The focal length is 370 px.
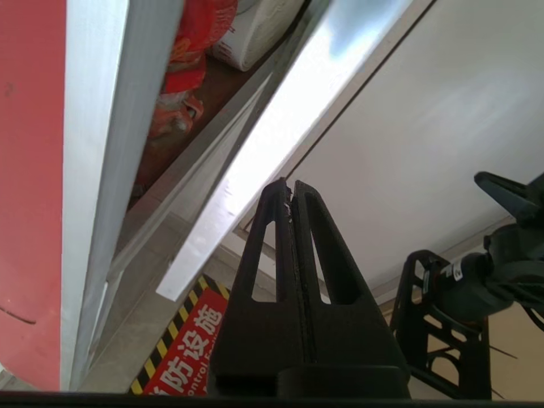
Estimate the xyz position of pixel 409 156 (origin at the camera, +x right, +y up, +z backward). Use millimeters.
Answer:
(341, 119, -934)

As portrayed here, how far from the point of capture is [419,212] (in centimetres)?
103.7

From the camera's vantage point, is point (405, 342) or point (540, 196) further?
point (405, 342)

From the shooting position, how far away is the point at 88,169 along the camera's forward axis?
7.46 inches

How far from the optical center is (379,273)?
127.4 centimetres

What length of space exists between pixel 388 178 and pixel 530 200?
611 mm

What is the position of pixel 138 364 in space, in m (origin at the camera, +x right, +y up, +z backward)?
(-0.436, -0.521, -1.173)

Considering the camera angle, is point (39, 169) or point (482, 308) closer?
point (39, 169)

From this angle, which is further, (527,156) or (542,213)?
(527,156)

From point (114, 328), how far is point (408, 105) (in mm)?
1100

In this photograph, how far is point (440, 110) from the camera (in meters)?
0.83

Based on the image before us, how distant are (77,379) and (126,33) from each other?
81.5 cm

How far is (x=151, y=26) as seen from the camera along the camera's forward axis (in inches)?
5.60

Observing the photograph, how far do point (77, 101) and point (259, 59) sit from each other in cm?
51.3

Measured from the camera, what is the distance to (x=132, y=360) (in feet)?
3.84

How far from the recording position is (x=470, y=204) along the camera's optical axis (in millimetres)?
961

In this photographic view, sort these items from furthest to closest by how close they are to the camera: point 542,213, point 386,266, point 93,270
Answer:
1. point 386,266
2. point 542,213
3. point 93,270

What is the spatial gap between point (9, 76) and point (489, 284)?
510 millimetres

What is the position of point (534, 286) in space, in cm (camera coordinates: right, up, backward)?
(30.0, -9.5, -43.2)

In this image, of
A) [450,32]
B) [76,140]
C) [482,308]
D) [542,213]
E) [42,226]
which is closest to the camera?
[76,140]

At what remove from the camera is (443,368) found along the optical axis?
1.742ft

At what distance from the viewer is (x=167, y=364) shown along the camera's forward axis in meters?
1.22

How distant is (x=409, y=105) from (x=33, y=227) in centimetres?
79.9
